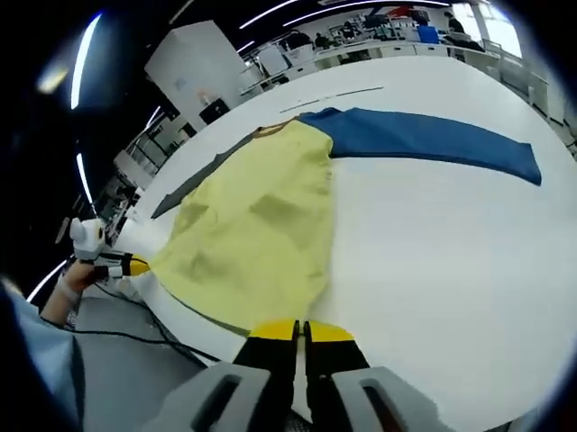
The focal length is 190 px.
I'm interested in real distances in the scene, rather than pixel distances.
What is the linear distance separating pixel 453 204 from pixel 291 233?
15.2 centimetres

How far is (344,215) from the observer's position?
17.0cm

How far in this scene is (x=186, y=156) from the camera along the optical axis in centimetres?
79.8

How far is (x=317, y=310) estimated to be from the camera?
5.13 inches

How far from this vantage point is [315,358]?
66 millimetres

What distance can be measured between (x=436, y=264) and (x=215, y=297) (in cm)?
20.0

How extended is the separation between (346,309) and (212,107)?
286.4 centimetres

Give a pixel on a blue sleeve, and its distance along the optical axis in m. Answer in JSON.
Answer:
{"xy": [433, 140], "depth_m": 0.173}

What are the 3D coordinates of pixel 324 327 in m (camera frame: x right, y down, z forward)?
(0.014, 0.053, 0.092)

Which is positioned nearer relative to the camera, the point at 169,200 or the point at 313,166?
the point at 313,166

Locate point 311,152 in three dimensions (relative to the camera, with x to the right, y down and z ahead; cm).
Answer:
(1.8, -10.2, 23.6)

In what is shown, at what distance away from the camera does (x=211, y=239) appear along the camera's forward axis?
232 millimetres

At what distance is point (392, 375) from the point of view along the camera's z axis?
47 millimetres

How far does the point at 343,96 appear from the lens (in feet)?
1.181

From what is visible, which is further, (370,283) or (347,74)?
(347,74)

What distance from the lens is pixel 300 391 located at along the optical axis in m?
0.100

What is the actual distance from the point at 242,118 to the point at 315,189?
63.6cm

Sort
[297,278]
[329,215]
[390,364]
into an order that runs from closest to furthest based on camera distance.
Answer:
[390,364] → [297,278] → [329,215]
